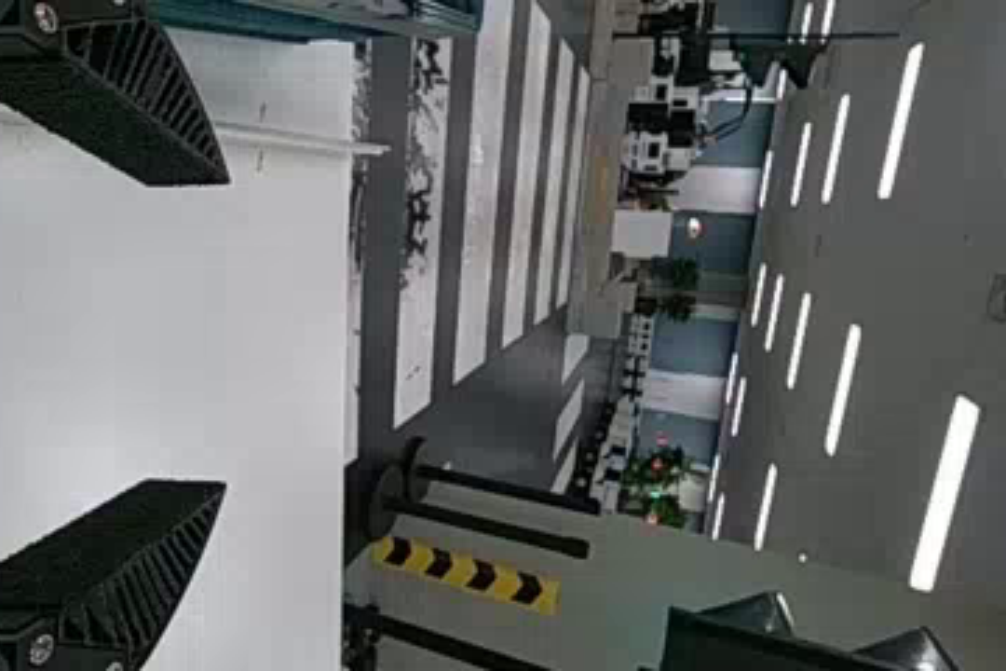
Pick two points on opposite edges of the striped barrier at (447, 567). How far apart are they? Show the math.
True span ≈ 79.4 cm
Edge pixels: (374, 546), (557, 600)
Span in the image = √((557 − 374)² + (600 − 546)²) = 191 px
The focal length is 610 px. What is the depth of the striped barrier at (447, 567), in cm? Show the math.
Depth = focal length × true span ÷ span in the image = 610 × 79.4 ÷ 191 = 253.6 cm
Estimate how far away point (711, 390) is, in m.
13.30
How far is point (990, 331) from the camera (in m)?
3.25
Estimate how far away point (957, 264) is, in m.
3.76
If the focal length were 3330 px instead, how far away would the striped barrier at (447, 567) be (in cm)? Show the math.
Depth = focal length × true span ÷ span in the image = 3330 × 79.4 ÷ 191 = 1384.3 cm
